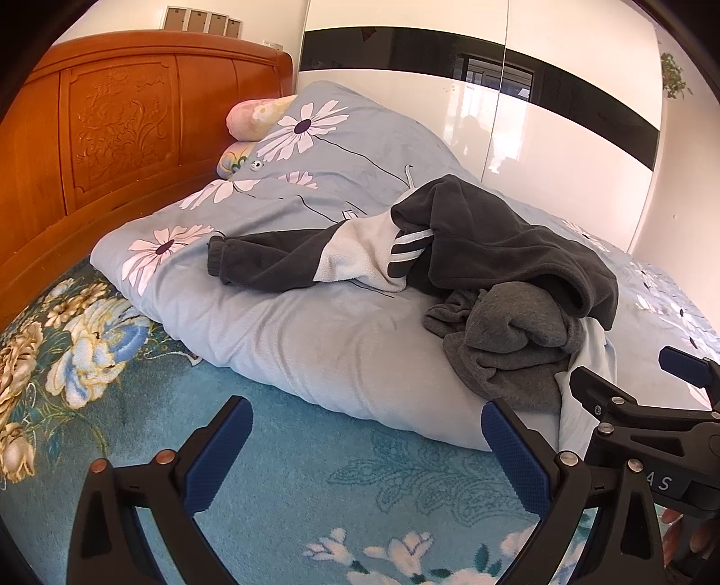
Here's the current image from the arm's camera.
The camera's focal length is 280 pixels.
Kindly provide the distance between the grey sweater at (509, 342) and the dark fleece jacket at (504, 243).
Around 0.123 metres
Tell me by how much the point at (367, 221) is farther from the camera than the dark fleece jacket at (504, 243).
Around 0.099 metres
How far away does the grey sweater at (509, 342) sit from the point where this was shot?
Around 0.181 metres
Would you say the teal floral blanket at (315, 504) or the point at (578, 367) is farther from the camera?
The teal floral blanket at (315, 504)
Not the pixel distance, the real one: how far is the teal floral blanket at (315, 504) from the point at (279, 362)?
Around 0.116 metres
